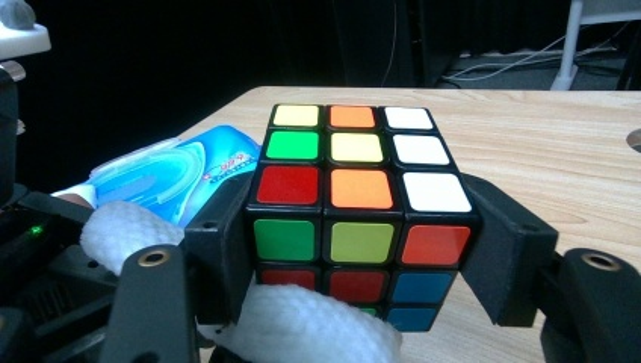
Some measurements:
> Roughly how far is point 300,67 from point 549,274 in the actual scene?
58.5 inches
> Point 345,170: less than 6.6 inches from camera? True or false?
True
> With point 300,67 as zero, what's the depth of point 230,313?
-54.5 inches
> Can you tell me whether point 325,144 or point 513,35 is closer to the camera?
Point 325,144
